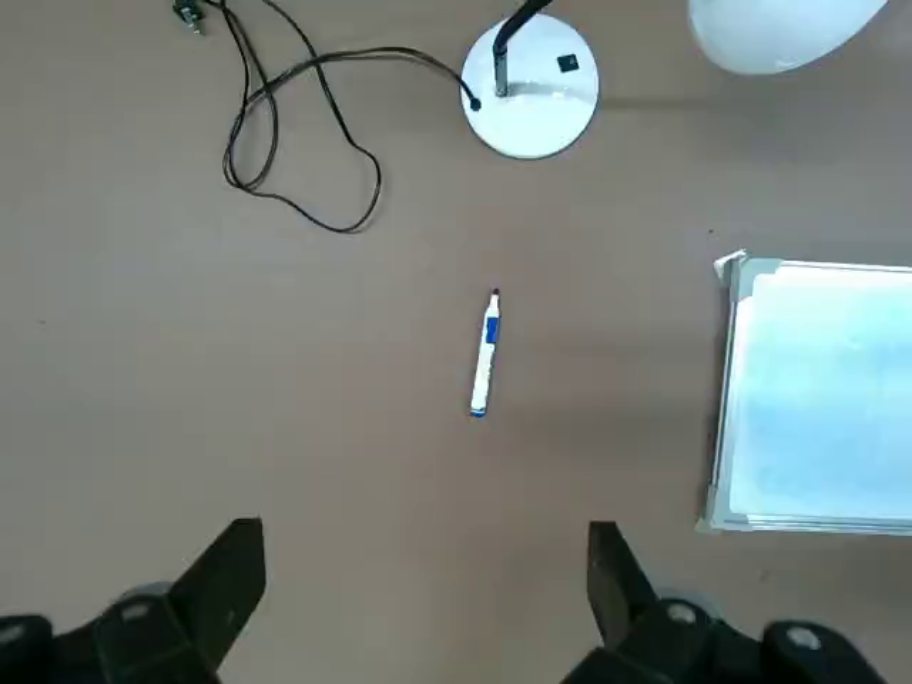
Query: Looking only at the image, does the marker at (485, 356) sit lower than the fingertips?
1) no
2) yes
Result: 1)
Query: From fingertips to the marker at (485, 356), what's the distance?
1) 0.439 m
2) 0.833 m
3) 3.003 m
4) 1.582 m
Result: 1)
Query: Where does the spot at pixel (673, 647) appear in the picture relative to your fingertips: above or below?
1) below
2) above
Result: 1)
